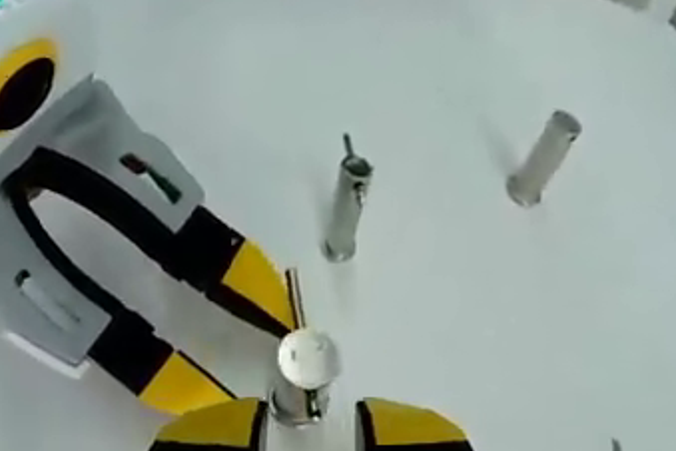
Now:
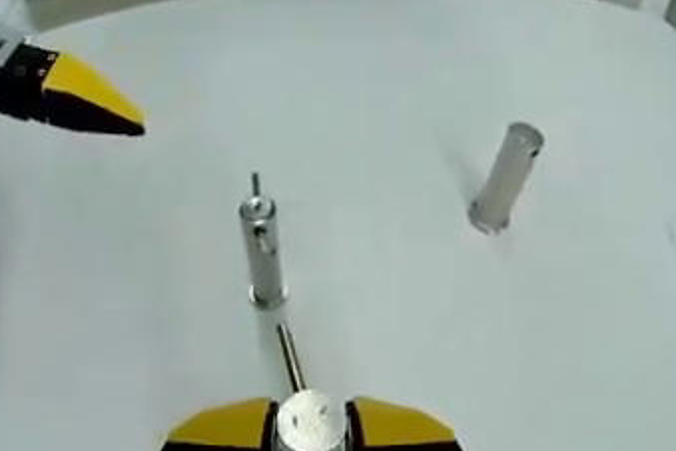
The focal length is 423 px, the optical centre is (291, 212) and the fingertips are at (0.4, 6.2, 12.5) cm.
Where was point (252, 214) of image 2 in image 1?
[352, 170]
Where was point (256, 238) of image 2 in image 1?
[354, 191]
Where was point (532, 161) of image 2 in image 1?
[569, 146]
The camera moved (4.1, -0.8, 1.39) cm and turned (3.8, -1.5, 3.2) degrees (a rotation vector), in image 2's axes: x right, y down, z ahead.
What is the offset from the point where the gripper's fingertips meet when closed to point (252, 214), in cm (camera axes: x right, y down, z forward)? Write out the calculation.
Same point in image 1: (352, 170)
Lens distortion: small
With the camera's turn undone = (352, 170) rotated by (-3.8, 1.5, -3.2) degrees = (361, 194)
Parallax in x = 361 − 252 = 109 px
Pixels from centre = 361 − 291 = 70 px
Depth = (focal length × move right − pixels from centre × move ahead) ÷ parallax = (423 × 4.1 − 70 × 1.39) ÷ 109 = (1734.3 − 97.3) ÷ 109 = 1637 ÷ 109 = 15.0 cm
Right of the camera = (x − centre x) × depth ÷ focal length = (252 − 291) × 15.0 ÷ 423 = -1.4 cm
Down from the camera = (y − centre y) × depth ÷ focal length = (214 − 212) × 15.0 ÷ 423 = 0.1 cm
Offset = (right, down, depth) − fingertips = (-1.4, 0.1, 15.0) − (0.4, 6.2, 12.5) = (-1.8, -6.1, 2.5) cm
Between the fingers? no
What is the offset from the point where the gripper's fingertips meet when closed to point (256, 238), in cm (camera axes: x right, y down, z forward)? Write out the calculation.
Same point in image 1: (354, 191)
Lens distortion: small
With the camera's turn undone = (354, 191) rotated by (-3.8, 1.5, -3.2) degrees = (365, 215)
Parallax in x = 365 − 256 = 109 px
Pixels from centre = 365 − 291 = 74 px
Depth = (focal length × move right − pixels from centre × move ahead) ÷ parallax = (423 × 4.1 − 74 × 1.39) ÷ 109 = (1734.3 − 102.86) ÷ 109 = 1631.44 ÷ 109 = 15.0 cm
Right of the camera = (x − centre x) × depth ÷ focal length = (256 − 291) × 15.0 ÷ 423 = -1.2 cm
Down from the camera = (y − centre y) × depth ÷ focal length = (238 − 212) × 15.0 ÷ 423 = 0.9 cm
Offset = (right, down, depth) − fingertips = (-1.2, 0.9, 15.0) − (0.4, 6.2, 12.5) = (-1.6, -5.3, 2.5) cm
Between the fingers? no
